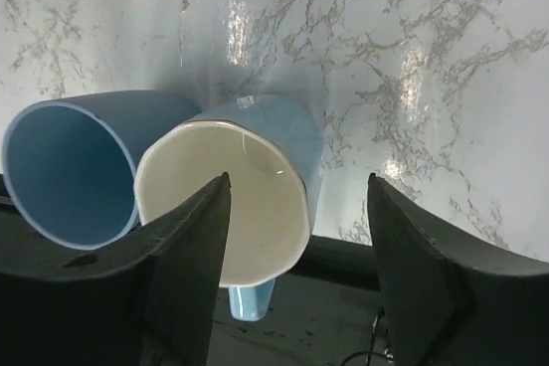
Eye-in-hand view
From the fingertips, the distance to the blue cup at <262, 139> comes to 1.0 in.
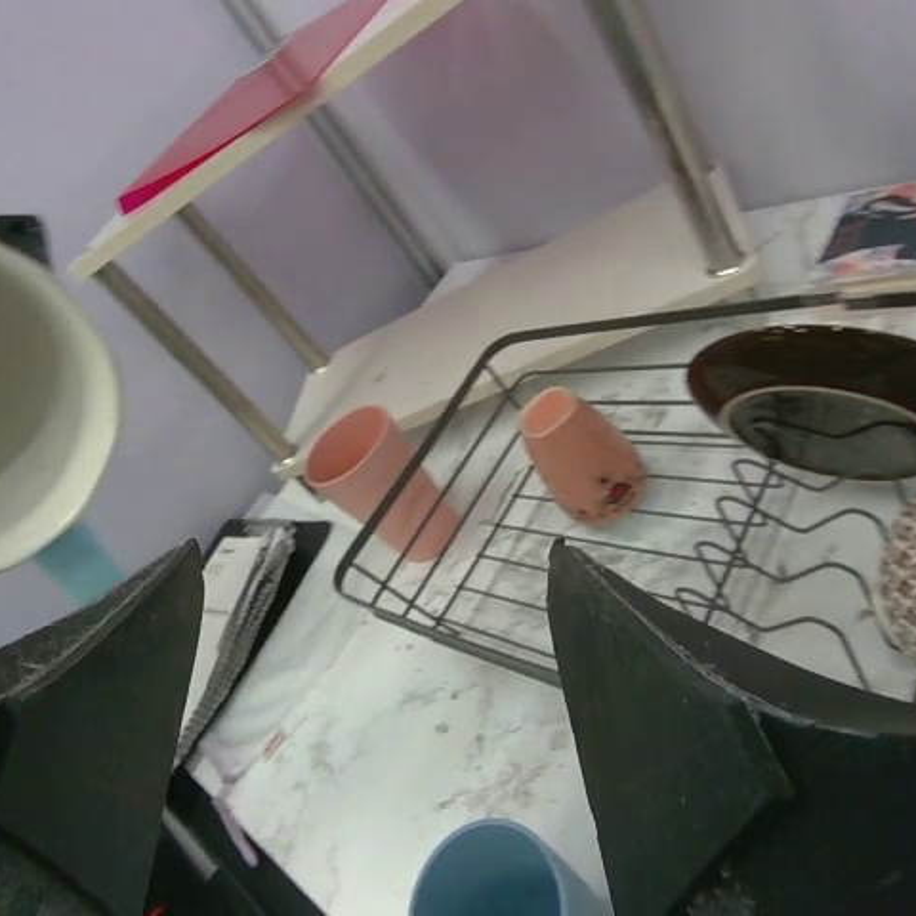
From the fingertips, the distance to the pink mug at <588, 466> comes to 14.8 in.
